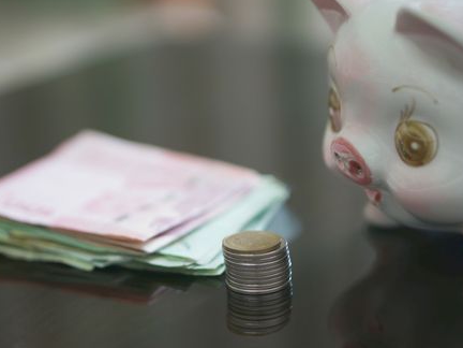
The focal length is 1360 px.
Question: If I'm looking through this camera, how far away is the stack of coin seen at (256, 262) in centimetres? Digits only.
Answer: 51

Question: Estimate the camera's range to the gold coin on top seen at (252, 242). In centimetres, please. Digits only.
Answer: 51

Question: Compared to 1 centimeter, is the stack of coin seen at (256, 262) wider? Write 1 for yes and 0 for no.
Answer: 1

